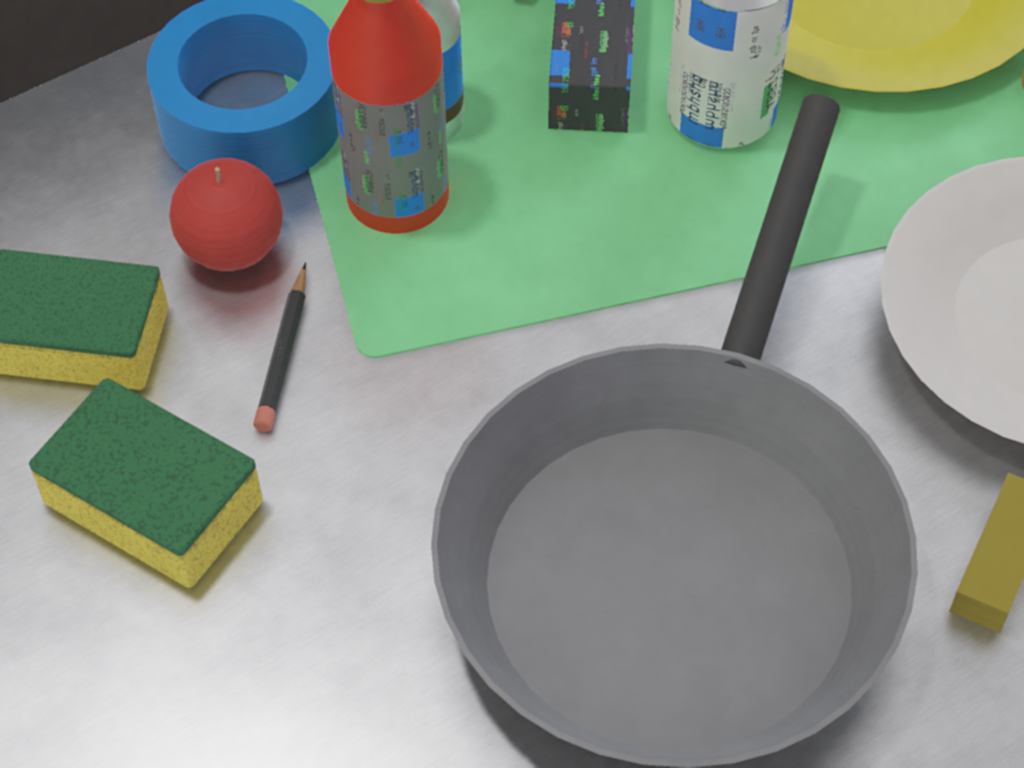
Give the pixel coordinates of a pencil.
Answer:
[281, 354]

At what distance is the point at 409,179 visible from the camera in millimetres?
1123

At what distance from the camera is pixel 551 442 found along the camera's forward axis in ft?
3.497

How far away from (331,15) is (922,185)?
14.97 inches

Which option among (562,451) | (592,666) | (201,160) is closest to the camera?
(592,666)

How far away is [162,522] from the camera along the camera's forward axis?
1.010m

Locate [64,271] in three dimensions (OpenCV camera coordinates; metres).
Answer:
(-0.245, -0.062, 1.103)

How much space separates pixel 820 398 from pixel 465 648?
232 millimetres

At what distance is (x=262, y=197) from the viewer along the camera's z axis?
1.115 meters

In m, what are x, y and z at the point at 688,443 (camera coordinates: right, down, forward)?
(0.094, 0.032, 1.076)

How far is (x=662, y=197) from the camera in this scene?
117.5 centimetres

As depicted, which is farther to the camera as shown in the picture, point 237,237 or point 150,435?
point 237,237

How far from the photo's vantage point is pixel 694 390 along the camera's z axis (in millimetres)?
1070

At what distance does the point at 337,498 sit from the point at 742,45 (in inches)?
13.25

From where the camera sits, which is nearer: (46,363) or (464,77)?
(46,363)

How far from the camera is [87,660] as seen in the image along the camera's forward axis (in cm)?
101.1

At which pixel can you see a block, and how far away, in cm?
[995, 562], 101.3 cm

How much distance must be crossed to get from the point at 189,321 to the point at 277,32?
19.4 cm

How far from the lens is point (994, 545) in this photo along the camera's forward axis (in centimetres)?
101.9
